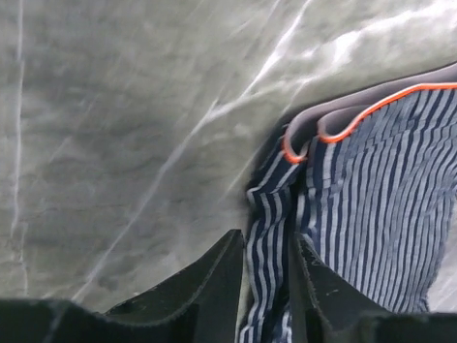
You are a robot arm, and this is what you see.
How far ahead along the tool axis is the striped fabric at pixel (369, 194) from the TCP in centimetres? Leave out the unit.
6.0
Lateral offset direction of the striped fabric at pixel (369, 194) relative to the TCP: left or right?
right
